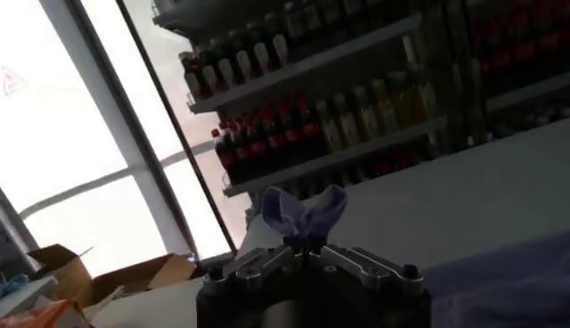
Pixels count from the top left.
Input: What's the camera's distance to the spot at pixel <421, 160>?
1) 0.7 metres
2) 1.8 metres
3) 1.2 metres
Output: 3) 1.2 metres
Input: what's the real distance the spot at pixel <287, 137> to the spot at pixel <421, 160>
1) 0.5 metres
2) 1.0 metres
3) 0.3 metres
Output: 1) 0.5 metres
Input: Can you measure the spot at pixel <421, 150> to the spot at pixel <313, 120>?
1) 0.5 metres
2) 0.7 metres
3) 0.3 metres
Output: 1) 0.5 metres
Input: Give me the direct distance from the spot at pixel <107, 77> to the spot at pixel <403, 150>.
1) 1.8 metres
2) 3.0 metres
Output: 1) 1.8 metres
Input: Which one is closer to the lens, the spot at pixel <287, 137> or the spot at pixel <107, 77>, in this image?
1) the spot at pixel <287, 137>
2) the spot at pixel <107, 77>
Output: 1) the spot at pixel <287, 137>
